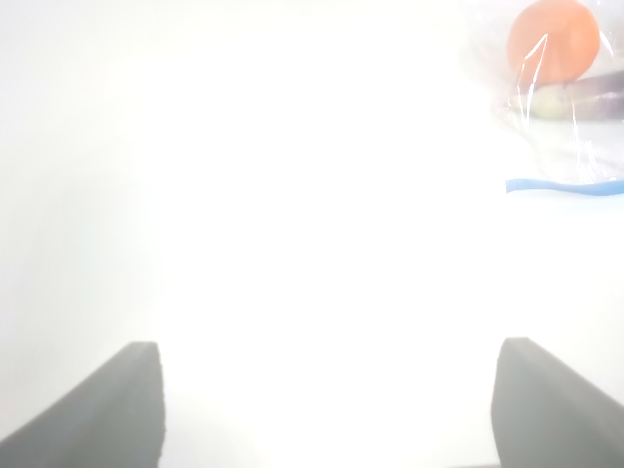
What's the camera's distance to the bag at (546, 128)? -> Approximately 47.7 cm
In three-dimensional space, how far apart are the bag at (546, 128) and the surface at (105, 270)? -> Approximately 35.5 cm
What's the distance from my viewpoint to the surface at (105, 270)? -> Approximately 41.7 cm
